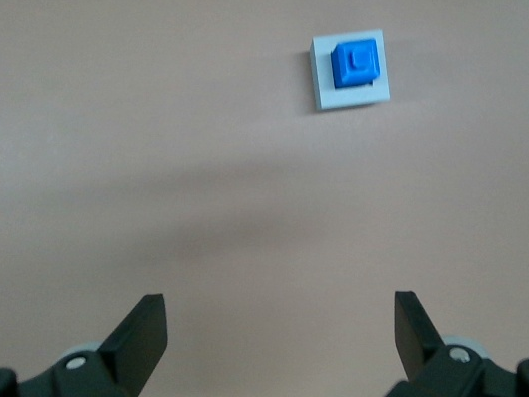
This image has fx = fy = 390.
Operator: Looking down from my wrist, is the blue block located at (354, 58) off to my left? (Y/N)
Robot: N.
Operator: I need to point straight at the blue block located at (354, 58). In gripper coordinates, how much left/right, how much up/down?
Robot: 6.0 cm right; 12.7 cm up.
